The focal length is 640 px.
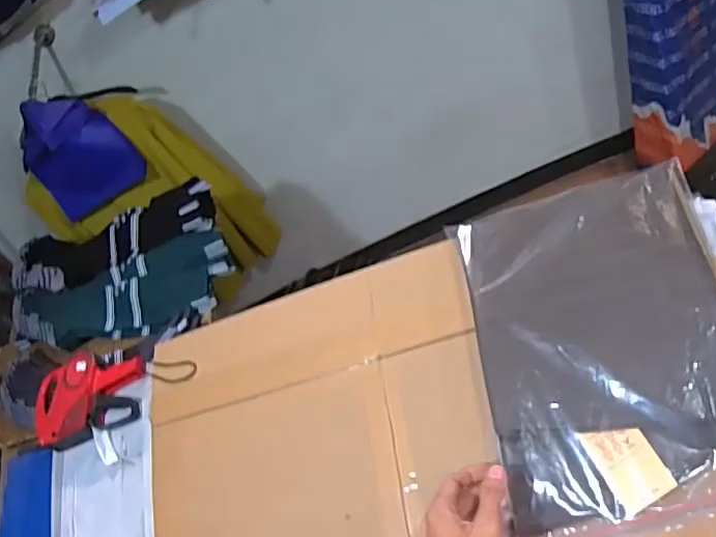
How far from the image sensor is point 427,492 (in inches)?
24.07

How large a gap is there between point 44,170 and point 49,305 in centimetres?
42.9

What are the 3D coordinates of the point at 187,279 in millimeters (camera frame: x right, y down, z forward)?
(-310, 16, 1119)

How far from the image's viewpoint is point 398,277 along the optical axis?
0.758 metres

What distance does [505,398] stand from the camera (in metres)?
0.598

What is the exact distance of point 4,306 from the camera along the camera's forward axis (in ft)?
6.456

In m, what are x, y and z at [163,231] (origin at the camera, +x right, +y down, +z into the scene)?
(-0.379, -0.070, 1.188)

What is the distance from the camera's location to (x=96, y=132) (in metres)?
1.399

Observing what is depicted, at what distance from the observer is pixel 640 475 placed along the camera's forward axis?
0.519m

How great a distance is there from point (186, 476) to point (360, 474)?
0.264 metres

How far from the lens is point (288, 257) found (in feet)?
6.643

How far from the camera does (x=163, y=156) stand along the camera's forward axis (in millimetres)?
1579

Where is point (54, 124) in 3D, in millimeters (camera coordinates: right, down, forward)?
(-724, -324, 1329)

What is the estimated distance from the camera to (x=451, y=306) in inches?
27.89
